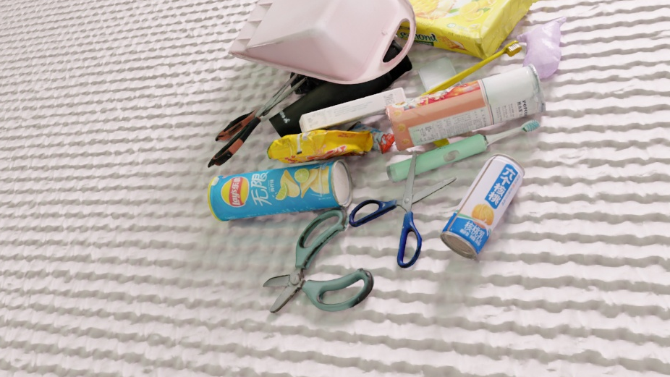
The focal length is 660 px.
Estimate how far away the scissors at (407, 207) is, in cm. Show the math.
Edge pixels: (415, 152), (353, 226)
Physical size across the line of sight ≈ 13.2 cm
Apparent size = √((415 - 353)² + (226 - 152)²) = 97 px
Distance = focal length · physical size / apparent size = 660 · 13.2 / 97 = 89.8 cm
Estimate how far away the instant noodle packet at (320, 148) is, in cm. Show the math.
Edge pixels: (267, 151), (373, 138)
Physical size across the line of sight ≈ 15.6 cm
Apparent size = √((373 - 267)² + (151 - 138)²) = 107 px
Distance = focal length · physical size / apparent size = 660 · 15.6 / 107 = 96.2 cm
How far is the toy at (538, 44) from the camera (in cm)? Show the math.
Edge pixels: (542, 24), (542, 79)
Physical size across the line of sight ≈ 8.3 cm
Apparent size = 79 - 24 = 55 px
Distance = focal length · physical size / apparent size = 660 · 8.3 / 55 = 99.6 cm
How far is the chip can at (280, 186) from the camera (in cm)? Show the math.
Edge pixels: (207, 199), (352, 182)
Physical size across the line of sight ≈ 21.6 cm
Apparent size = √((352 - 207)² + (199 - 182)²) = 146 px
Distance = focal length · physical size / apparent size = 660 · 21.6 / 146 = 97.6 cm
